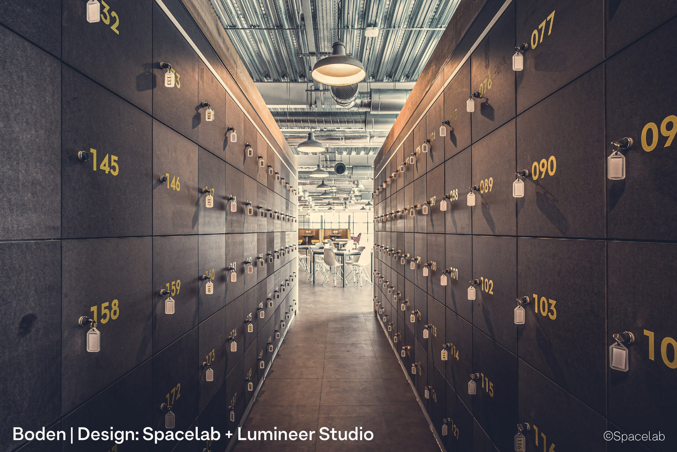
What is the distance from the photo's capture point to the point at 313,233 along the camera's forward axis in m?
20.6

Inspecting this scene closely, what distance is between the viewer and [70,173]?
0.87 m

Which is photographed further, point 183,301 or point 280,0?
point 280,0

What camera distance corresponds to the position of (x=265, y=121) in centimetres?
319

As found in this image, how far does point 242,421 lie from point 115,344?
176cm

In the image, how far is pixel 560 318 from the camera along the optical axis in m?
1.03

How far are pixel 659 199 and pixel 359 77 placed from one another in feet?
7.99

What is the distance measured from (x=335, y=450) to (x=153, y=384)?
1444 millimetres

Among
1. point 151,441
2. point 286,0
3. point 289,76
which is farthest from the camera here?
point 289,76

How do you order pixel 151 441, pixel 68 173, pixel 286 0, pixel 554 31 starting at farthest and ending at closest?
pixel 286 0
pixel 151 441
pixel 554 31
pixel 68 173

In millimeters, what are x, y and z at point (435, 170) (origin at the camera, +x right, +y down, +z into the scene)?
(657, -374, 2275)

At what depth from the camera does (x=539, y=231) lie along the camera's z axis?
1137mm

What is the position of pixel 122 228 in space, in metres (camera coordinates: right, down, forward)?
(-0.70, 0.01, 1.09)

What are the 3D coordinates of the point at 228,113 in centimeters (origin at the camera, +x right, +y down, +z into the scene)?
(-69, -70, 210)

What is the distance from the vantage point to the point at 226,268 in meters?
2.08

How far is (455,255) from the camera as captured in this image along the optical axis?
76.2 inches

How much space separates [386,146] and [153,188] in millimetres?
3508

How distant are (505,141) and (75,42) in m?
1.45

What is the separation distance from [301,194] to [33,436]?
12.5 m

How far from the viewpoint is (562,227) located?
3.33 feet

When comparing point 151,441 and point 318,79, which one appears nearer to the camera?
point 151,441

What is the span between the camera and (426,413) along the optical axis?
2582mm

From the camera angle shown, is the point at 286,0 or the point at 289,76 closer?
the point at 286,0
